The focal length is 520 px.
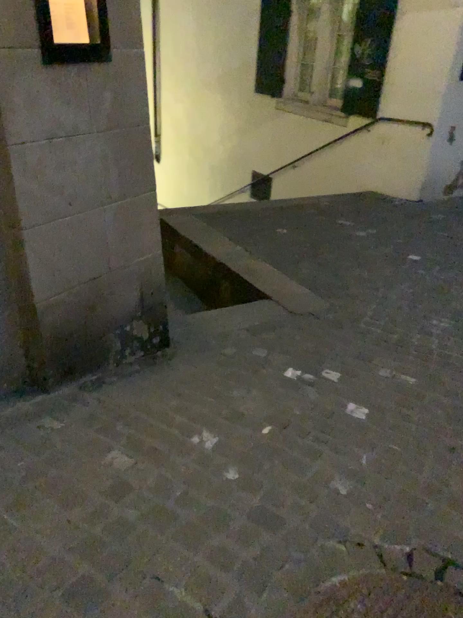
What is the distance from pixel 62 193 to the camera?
78.9 inches

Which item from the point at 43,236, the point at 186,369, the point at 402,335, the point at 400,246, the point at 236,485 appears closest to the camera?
the point at 236,485

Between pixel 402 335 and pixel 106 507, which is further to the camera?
pixel 402 335

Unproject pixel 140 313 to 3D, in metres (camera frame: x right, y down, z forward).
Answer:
(-0.46, 0.06, 2.61)

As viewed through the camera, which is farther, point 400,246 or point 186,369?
point 400,246

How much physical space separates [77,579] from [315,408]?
51.5 inches

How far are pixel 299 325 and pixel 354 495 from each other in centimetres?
143

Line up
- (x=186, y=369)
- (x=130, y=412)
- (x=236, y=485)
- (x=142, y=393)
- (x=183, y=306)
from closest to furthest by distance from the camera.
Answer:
1. (x=236, y=485)
2. (x=130, y=412)
3. (x=142, y=393)
4. (x=186, y=369)
5. (x=183, y=306)

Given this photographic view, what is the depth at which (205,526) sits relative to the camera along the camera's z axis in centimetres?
164

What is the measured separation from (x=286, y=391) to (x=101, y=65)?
1.64 metres

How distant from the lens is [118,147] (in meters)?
2.21

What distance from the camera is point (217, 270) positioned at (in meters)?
4.58

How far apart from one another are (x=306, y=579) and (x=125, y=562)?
0.53m

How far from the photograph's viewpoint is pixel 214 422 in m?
2.20

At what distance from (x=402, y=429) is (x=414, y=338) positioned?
943mm

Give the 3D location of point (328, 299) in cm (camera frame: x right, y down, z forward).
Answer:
(67, -2, 355)

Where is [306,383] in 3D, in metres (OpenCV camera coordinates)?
(0.38, 0.41, 2.58)

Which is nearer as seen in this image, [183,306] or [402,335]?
[402,335]

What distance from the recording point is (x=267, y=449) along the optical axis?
207cm

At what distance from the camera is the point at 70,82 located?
192cm

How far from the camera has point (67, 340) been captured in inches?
87.8

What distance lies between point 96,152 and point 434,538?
1896 millimetres

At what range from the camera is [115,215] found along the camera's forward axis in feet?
7.56
